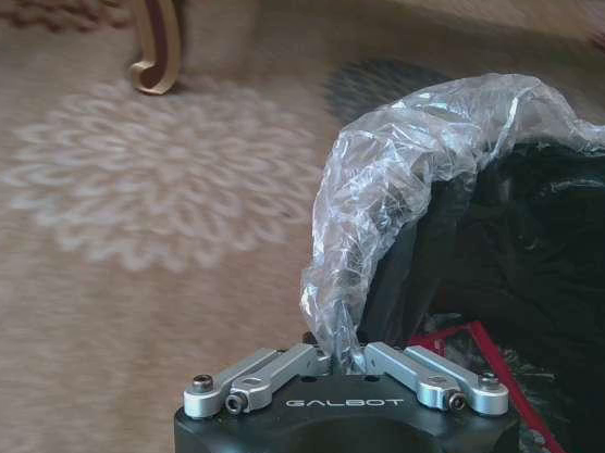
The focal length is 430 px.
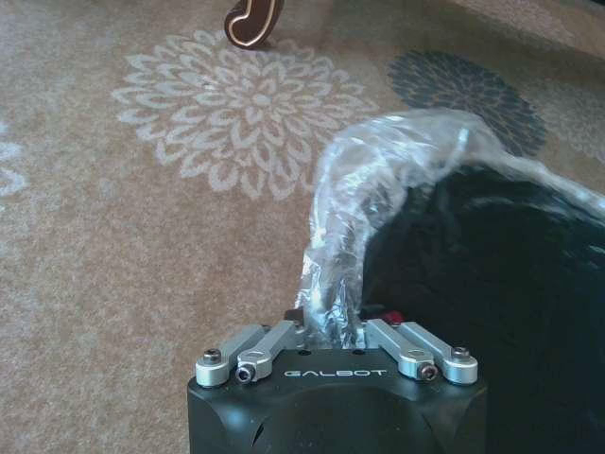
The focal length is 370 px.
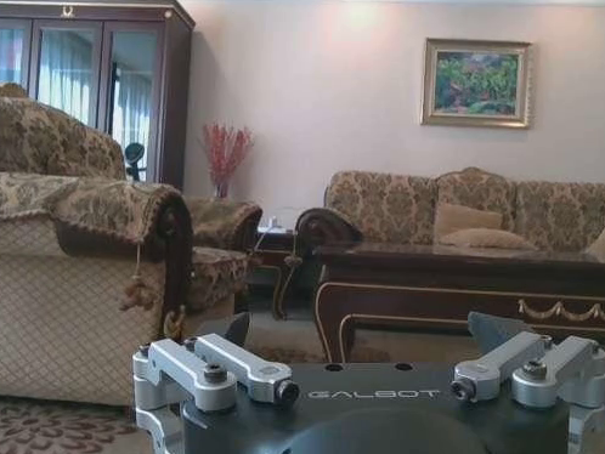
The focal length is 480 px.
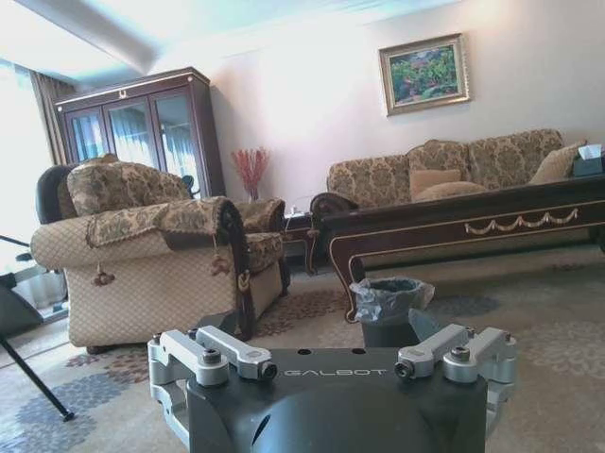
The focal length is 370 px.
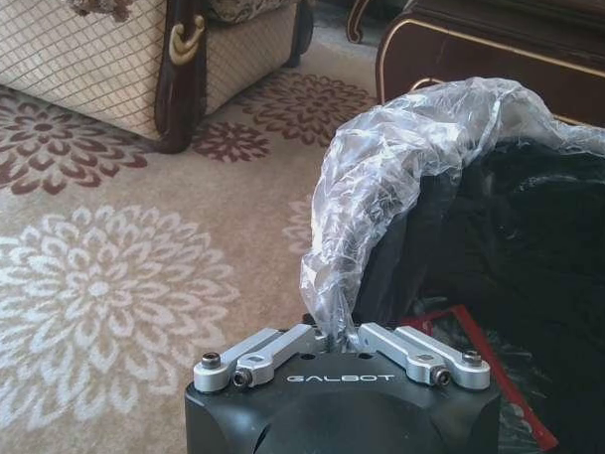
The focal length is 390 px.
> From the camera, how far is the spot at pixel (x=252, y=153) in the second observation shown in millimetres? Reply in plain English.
Looks like 569mm.
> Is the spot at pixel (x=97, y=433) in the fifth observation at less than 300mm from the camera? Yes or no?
No
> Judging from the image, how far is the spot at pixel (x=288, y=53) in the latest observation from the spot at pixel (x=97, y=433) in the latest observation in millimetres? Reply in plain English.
About 1376mm apart.
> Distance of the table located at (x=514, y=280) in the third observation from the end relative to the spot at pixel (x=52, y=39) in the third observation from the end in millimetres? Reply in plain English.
Approximately 3500mm.
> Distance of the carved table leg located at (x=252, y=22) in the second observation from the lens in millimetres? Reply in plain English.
Estimated at 683mm.
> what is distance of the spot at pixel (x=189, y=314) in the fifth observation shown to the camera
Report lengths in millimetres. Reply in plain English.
The camera is 652mm from the spot at pixel (x=189, y=314) in the fifth observation shown.
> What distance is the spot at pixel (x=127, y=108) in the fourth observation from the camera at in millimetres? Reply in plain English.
Approximately 3709mm.
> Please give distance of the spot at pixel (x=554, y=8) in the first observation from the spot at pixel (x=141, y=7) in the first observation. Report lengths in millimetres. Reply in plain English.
My estimate is 1385mm.
